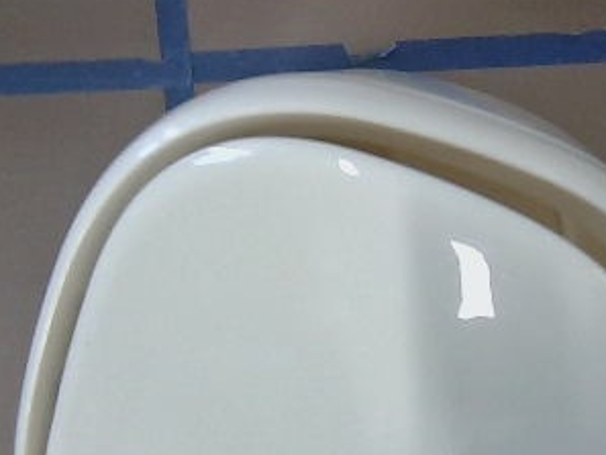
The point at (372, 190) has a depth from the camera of 6.2 inches.
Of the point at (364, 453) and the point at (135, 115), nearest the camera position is the point at (364, 453).
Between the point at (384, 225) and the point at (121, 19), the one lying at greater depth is the point at (121, 19).
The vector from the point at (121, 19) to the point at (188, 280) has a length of 6.2 inches.
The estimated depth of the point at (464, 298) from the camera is 6.2 inches.
